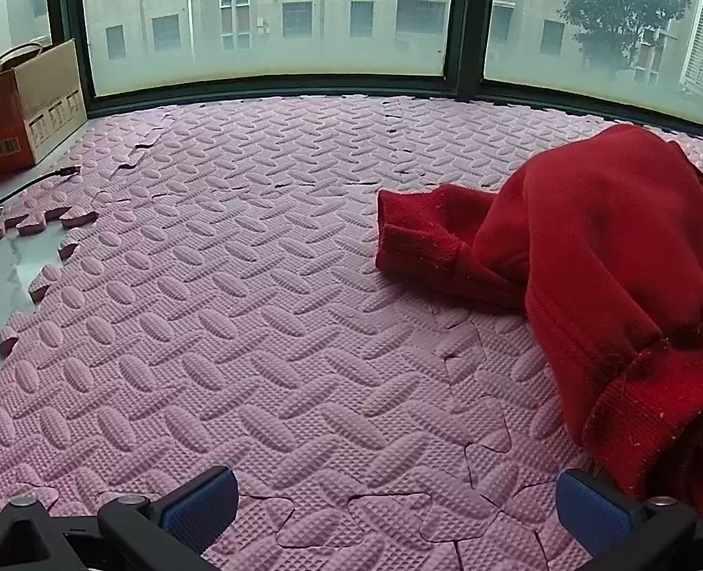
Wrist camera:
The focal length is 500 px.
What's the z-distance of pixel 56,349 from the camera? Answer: 260 mm
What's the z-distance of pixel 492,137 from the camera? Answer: 523 mm
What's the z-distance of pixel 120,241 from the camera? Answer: 356 mm
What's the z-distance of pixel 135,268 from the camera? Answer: 327 mm
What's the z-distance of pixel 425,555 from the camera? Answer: 165 mm
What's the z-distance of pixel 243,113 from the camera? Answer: 583 mm
